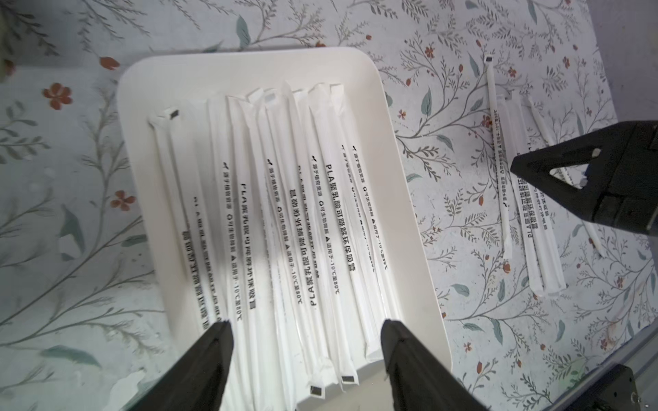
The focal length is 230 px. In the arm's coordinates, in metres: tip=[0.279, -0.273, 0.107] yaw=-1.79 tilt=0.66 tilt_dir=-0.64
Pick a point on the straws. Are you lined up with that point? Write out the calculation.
Straws: pixel (340, 212)
Going straight down, the gripper lands at: (280, 288)
Gap right in the image ≈ 0.053 m
Gap up in the image ≈ 0.057 m
Image right, in the arm's axes = (cos(yaw), sin(yaw)) = (cos(-1.79), sin(-1.79)) = (-0.217, -0.976)
Image up, in the arm's axes = (-sin(yaw), cos(yaw)) = (0.976, -0.217)
Move = gap right × image right + gap up × image up = 0.053 × (-0.217, -0.976) + 0.057 × (0.976, -0.217) = (0.044, -0.064) m
Target = tip + move = (0.279, -0.273) + (0.044, -0.064) = (0.323, -0.337) m
Length of the move = √(0.044² + (-0.064)²) = 0.078 m
Lined up (within 0.02 m)? 0.078 ≥ 0.02, so no
